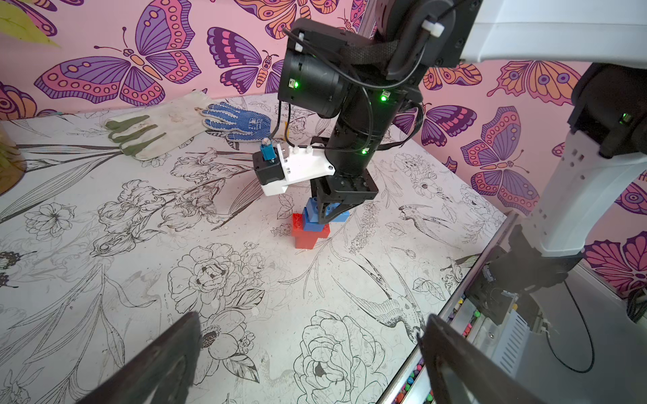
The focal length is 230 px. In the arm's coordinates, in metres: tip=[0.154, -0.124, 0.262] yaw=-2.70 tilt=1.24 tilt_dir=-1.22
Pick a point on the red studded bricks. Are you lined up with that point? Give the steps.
Red studded bricks: pixel (307, 235)
Spot straight below the gripper: (260, 391)
Gap right in the image ~ 0.044 m
Gap up in the image ~ 0.191 m
Image right, in the arm's axes = (cos(yaw), sin(yaw)) = (cos(-2.70), sin(-2.70)) = (-0.904, -0.427)
Image up, in the arm's axes = (-sin(yaw), cos(yaw)) = (0.427, -0.904)
Move = gap right * image right + gap up * image up = 0.044 * (-0.904, -0.427) + 0.191 * (0.427, -0.904) = (0.042, -0.191) m
Target = tip + move = (0.154, -0.124) + (0.042, -0.191) = (0.196, -0.315) m
Distance to move = sqrt(0.042**2 + (-0.191)**2) = 0.196 m
Lined up (within 0.02 m)? 0.196 >= 0.02, so no
